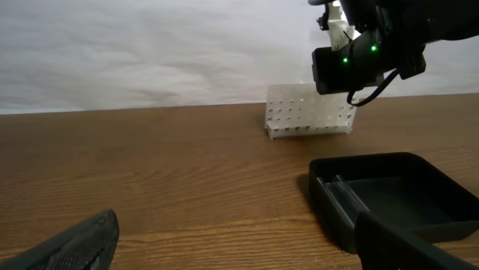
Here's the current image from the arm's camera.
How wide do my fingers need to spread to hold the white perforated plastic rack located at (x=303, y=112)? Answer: 0.102 meters.
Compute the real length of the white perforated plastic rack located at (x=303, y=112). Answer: 0.183 meters.
